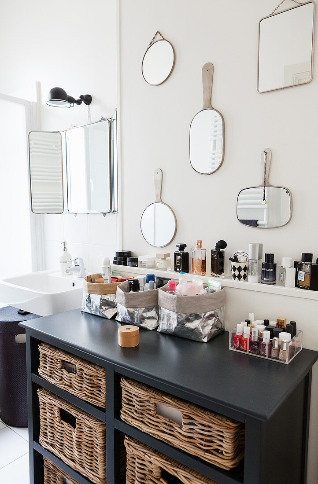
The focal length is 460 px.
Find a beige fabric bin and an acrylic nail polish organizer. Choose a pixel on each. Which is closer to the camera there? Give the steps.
Beige fabric bin: pixel (192, 314), depth: about 134.7 cm
Acrylic nail polish organizer: pixel (282, 356), depth: about 120.7 cm
Comparison: 120.7 < 134.7
Answer: acrylic nail polish organizer
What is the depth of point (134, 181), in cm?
178.8
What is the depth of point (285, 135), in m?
1.36
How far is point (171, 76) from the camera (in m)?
1.62
